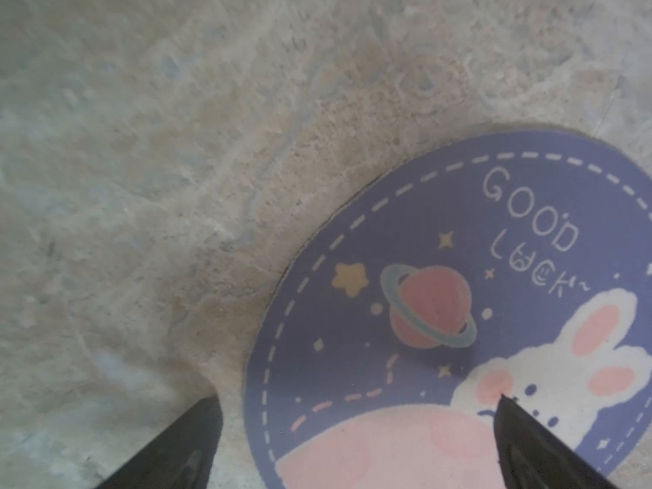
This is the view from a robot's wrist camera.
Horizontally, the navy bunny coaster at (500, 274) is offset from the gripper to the right.
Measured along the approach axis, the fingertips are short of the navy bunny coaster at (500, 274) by 2cm.
